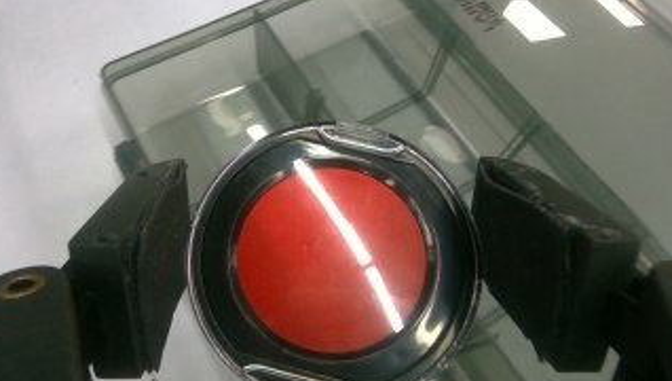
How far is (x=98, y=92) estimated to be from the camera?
207mm

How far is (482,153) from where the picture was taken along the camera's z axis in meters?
0.207

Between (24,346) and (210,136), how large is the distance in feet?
0.514

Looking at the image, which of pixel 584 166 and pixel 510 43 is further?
pixel 510 43

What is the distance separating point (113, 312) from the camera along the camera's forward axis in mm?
65

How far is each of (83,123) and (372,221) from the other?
16.8 cm

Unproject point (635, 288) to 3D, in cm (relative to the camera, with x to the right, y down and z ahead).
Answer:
(4.6, 1.5, 7.5)

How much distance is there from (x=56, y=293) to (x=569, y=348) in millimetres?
80

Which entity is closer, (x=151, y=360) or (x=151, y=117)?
(x=151, y=360)

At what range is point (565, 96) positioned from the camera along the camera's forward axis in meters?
0.228

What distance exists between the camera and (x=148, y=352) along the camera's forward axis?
7.0 cm

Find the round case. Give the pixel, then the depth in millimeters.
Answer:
(334, 261), 85 millimeters

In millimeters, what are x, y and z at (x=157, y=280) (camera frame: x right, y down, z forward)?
(-30, 15, 76)

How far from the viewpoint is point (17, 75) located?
20.7 cm

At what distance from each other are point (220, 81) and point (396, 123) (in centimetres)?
8.4

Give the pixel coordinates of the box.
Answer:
(440, 64)

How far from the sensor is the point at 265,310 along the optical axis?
3.24 inches

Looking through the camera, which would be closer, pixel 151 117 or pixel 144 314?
pixel 144 314

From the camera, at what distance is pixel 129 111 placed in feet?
0.670
